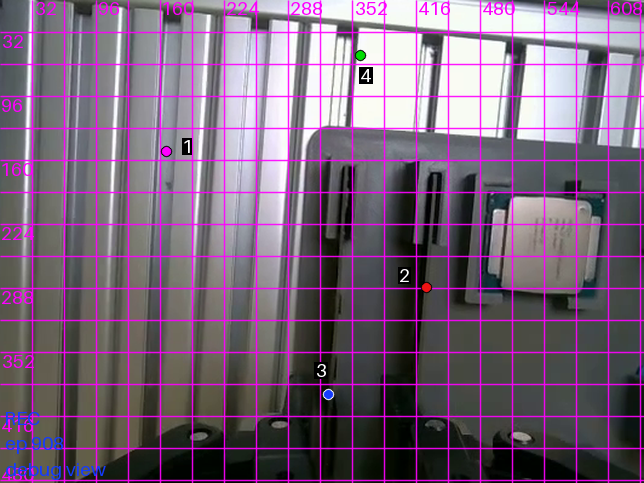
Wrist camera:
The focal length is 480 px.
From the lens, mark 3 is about 22.2 centimeters away.
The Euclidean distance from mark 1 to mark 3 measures 13.7 centimeters.
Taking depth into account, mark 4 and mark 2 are 11.1 centimeters apart.
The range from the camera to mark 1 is 22.4 centimeters.
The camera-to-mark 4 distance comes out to 22.2 centimeters.
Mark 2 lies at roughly 19.9 centimeters from the camera.
